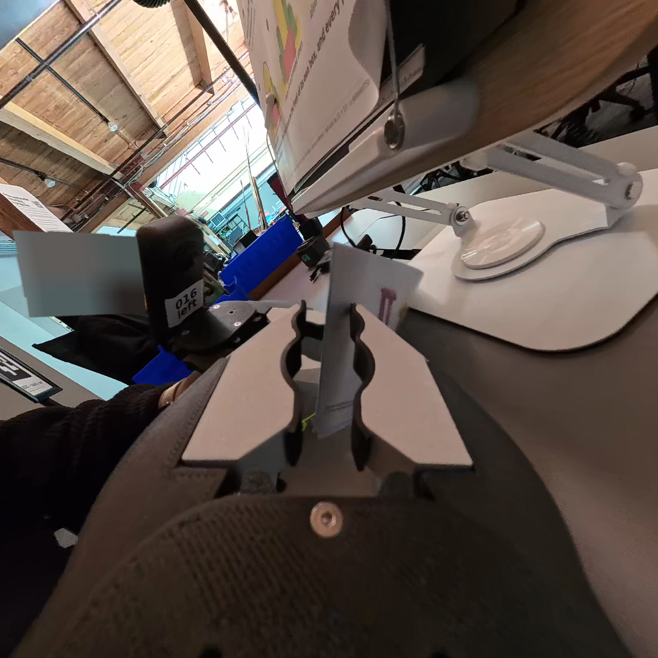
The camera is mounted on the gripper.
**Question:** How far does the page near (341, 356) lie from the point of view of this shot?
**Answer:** 15.5 cm

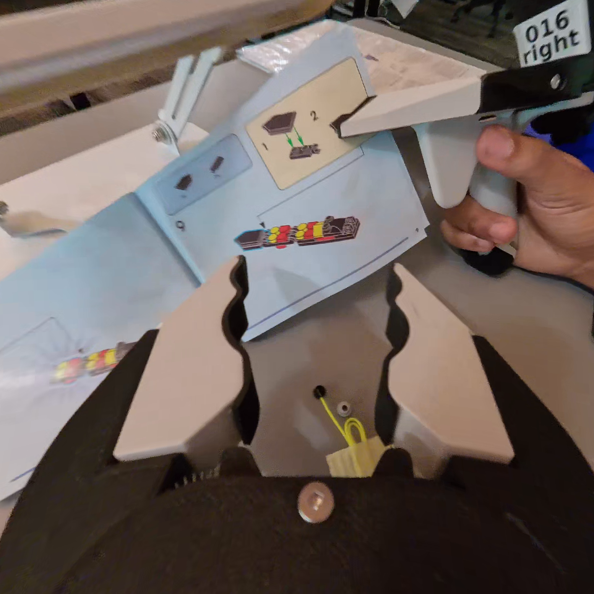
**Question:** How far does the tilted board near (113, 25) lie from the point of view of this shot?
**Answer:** 10.2 cm

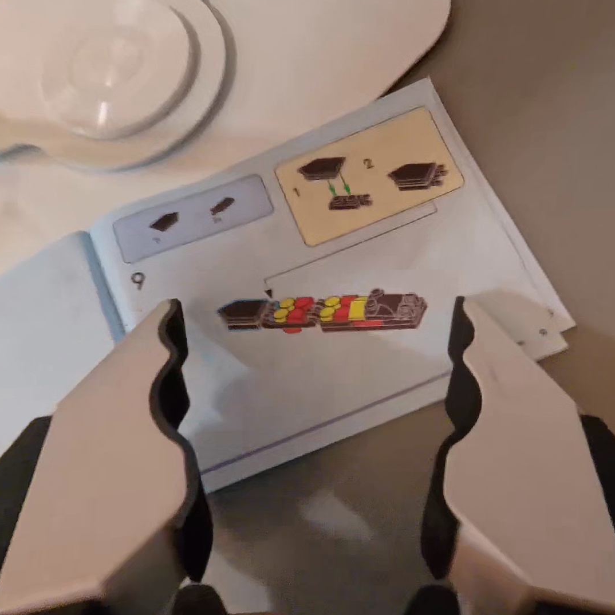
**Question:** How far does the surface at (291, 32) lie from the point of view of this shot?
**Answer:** 19.2 cm

